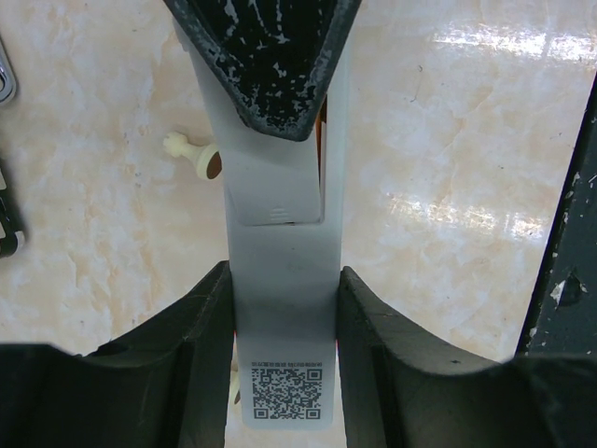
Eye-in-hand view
Point to a remote, then give the depth in cm. Don't guess: give "NOT_FOUND" if it isn't shown.
Answer: (284, 280), 12.8 centimeters
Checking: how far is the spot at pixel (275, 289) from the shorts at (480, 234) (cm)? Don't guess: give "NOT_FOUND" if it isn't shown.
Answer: NOT_FOUND
